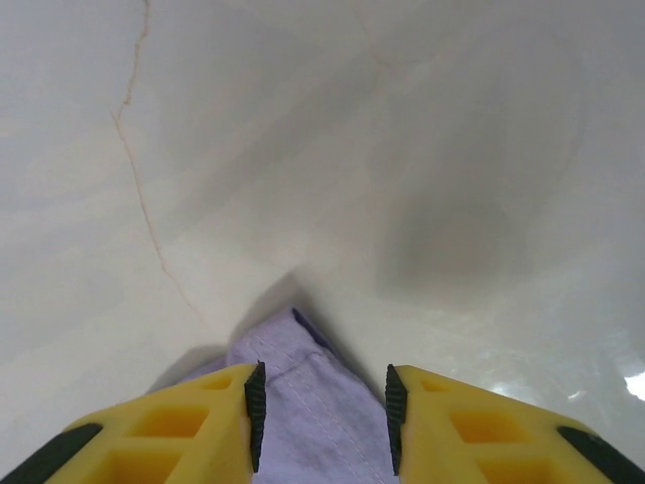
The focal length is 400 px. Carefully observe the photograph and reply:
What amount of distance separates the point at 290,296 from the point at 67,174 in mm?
86

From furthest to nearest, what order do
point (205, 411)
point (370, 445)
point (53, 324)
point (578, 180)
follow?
point (53, 324) > point (370, 445) > point (578, 180) > point (205, 411)

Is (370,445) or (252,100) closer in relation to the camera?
(252,100)

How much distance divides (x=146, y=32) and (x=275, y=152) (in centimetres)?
5.0

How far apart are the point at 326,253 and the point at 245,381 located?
0.152 feet

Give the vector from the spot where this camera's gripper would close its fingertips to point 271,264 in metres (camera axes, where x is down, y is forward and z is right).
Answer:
(-0.027, 0.027, -0.016)

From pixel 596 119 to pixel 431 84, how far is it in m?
0.04

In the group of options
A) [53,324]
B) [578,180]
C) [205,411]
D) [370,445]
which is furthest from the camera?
[53,324]

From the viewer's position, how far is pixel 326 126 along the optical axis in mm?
105

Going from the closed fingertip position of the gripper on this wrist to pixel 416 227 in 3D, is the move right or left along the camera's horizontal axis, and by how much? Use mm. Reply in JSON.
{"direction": "right", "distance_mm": 24}

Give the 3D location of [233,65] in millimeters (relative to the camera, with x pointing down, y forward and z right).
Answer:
(-48, 107, -24)

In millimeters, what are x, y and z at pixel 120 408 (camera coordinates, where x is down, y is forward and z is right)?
(29, 69, -35)

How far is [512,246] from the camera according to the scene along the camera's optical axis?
10.1 centimetres

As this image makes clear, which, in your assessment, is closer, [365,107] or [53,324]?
[365,107]

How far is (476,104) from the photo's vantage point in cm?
9.4

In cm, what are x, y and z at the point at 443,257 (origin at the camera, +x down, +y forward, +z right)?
(0.4, 10.6, 3.3)

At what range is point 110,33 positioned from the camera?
0.11 m

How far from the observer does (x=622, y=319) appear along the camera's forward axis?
9.8cm

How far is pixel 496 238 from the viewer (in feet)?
0.33

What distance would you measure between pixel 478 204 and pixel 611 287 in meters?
0.04

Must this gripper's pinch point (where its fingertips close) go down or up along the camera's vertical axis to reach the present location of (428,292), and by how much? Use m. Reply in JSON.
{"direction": "up", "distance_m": 0.020}

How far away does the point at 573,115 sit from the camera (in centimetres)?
8.9

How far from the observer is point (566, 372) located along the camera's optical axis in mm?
106

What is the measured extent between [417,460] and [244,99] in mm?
95

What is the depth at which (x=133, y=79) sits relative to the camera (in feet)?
0.38

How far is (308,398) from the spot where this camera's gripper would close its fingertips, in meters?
0.04
